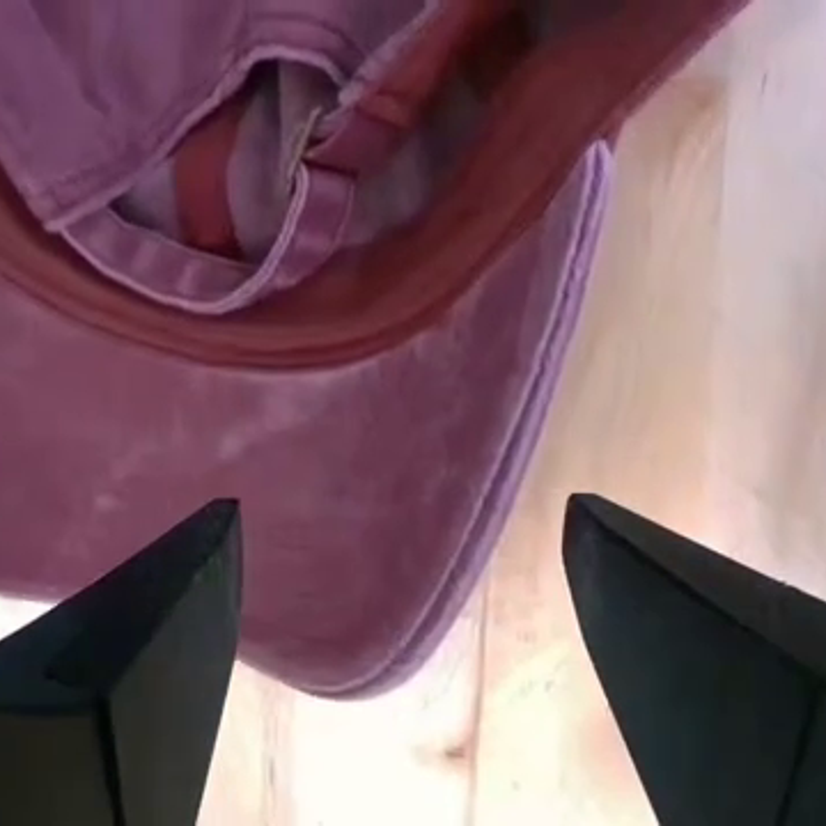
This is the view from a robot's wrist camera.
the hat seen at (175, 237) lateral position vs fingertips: 5.1 cm to the left
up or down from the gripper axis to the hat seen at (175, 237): up
